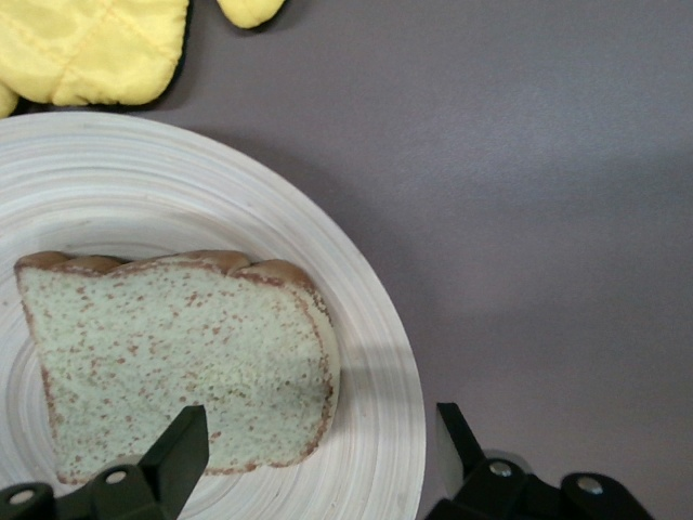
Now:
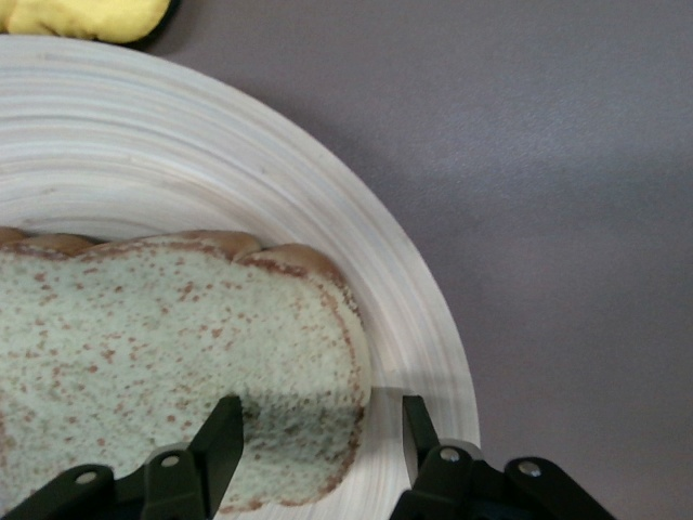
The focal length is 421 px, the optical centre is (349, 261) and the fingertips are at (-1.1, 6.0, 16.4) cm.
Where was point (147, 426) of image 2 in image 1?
[164, 405]
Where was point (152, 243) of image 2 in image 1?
[165, 262]
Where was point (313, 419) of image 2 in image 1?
[293, 396]
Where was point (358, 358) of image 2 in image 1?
[326, 347]
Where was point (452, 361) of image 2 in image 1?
[399, 347]
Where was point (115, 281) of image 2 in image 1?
[137, 292]
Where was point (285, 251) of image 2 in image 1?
[267, 266]
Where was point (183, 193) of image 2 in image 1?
[188, 222]
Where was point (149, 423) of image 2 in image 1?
[166, 402]
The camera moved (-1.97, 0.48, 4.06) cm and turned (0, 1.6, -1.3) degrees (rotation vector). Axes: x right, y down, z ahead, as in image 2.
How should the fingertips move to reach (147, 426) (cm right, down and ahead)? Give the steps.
In image 1: (164, 405)
Lens distortion: small
Without the rotation = (164, 405) rotated by (0, -1.6, 1.3) degrees = (147, 402)
Disparity in y = 402 - 426 = -24 px
Pixels from centre = 402 - 261 = 141 px
Depth = (focal length · move down - pixels from centre · move ahead) / disparity = (421 · 0.48 - 141 · 4.06) / (-24) = (202.08 - 572.46) / (-24) = -370.38 / (-24) = 15.4 cm
Right of the camera = (x - centre x) · depth / focal length = (147 - 349) · 15.4 / 421 = -7.4 cm
Down from the camera = (y - centre y) · depth / focal length = (426 - 261) · 15.4 / 421 = 6.0 cm
Offset = (right, down, depth) - fingertips = (-7.4, 6.0, 15.4) - (-1.1, 6.0, 16.4) = (-6.3, 0.0, -1.0) cm
Would closing now pinch that exact spot? no
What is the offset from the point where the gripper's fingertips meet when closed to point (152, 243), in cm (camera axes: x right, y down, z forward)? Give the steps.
In image 1: (165, 262)
Lens distortion: small
Without the rotation = (165, 262) rotated by (0, -1.6, 1.3) degrees = (151, 258)
Disparity in y = 258 - 243 = 15 px
Pixels from centre = 258 - 261 = -3 px
Depth = (focal length · move down - pixels from centre · move ahead) / disparity = (421 · 0.48 - (-3) · 4.06) / 15 = (202.08 - (-12.18)) / 15 = 214.26 / 15 = 14.3 cm
Right of the camera = (x - centre x) · depth / focal length = (152 - 349) · 14.3 / 421 = -6.7 cm
Down from the camera = (y - centre y) · depth / focal length = (243 - 261) · 14.3 / 421 = -0.6 cm
Offset = (right, down, depth) - fingertips = (-6.7, -0.6, 14.3) - (-1.1, 6.0, 16.4) = (-5.6, -6.6, -2.1) cm
Would closing now pinch that exact spot? no
